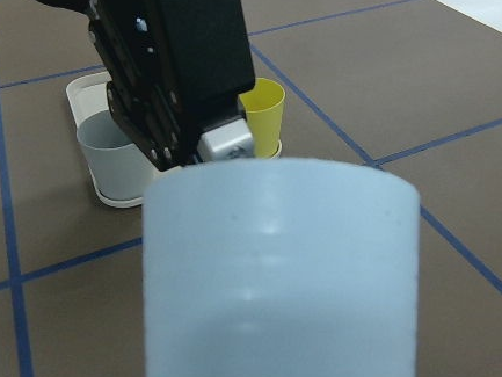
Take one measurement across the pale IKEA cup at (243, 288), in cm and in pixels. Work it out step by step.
Physical span ≈ 7.7 cm
Endpoints: (144, 288), (416, 288)
Span in the image = 416 - 144 = 272 px
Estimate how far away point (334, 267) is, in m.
0.135
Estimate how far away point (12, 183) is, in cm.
62.0
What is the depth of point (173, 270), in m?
0.143
